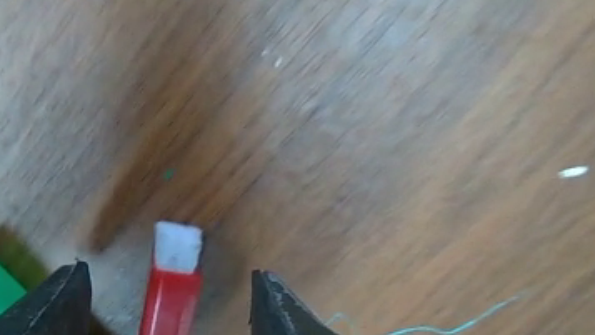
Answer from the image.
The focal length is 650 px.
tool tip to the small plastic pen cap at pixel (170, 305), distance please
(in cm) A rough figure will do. 1 cm.
